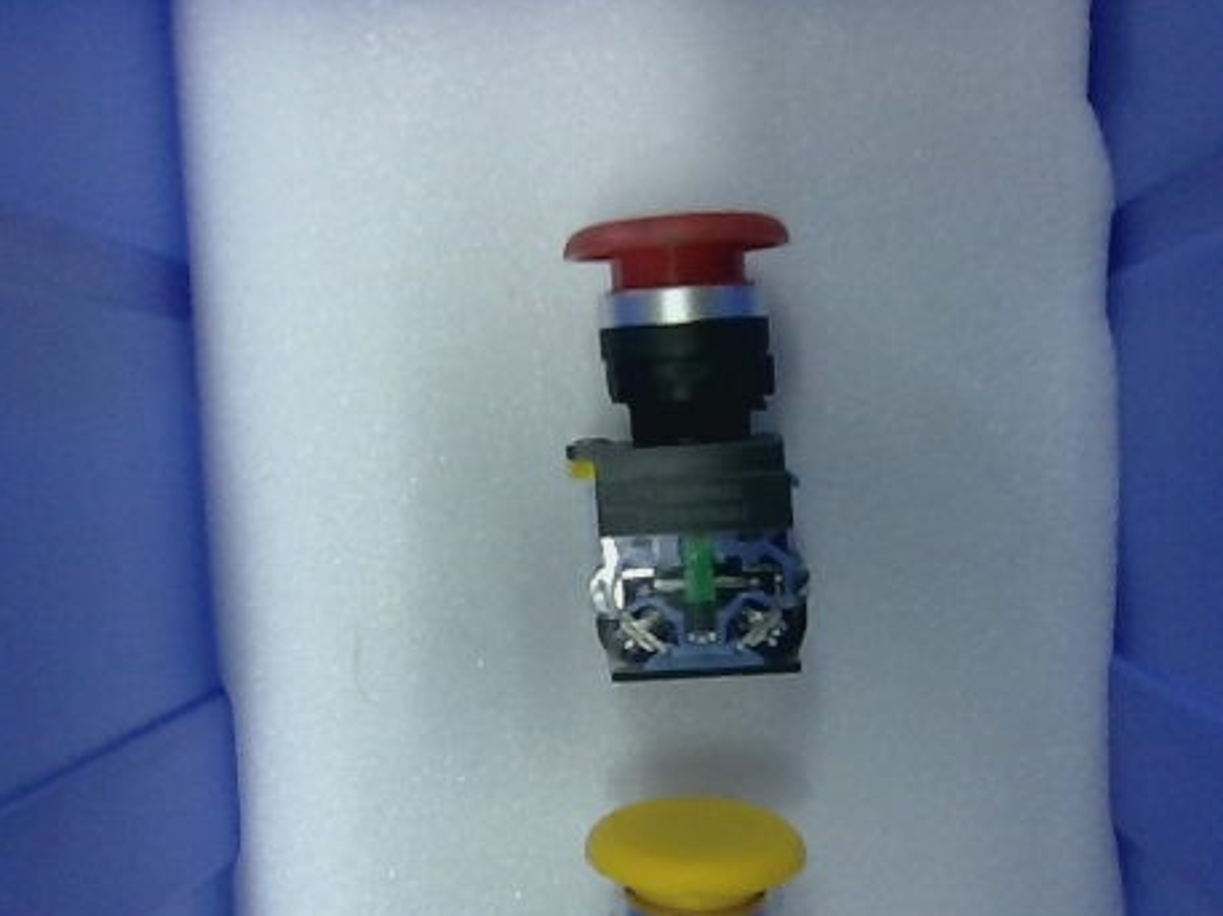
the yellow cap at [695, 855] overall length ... 3.7 centimetres.
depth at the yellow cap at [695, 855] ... 21.1 centimetres.
